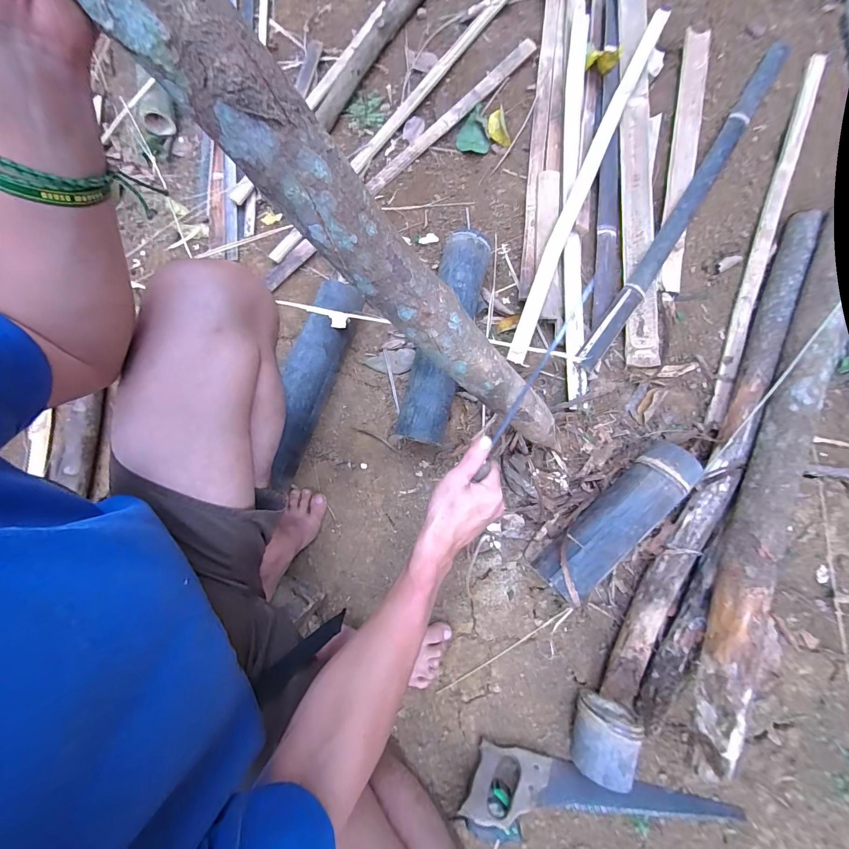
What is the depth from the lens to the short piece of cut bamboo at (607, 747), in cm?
57.3
